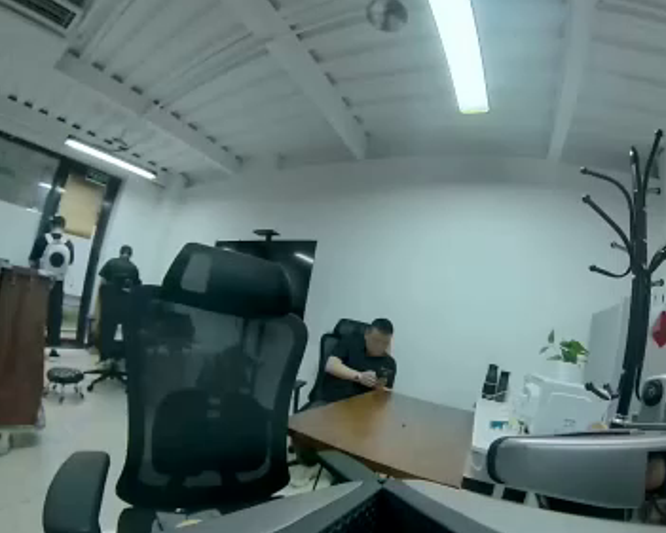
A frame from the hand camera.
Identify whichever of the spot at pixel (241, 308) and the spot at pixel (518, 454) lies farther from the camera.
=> the spot at pixel (241, 308)
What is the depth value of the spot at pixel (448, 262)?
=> 2.08 m
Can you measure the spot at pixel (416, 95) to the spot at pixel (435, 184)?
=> 0.72 m
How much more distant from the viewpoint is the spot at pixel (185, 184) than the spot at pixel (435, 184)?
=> 2.04 m
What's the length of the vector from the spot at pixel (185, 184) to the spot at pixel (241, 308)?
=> 4.38 m
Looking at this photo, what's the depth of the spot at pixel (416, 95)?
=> 2.05 m
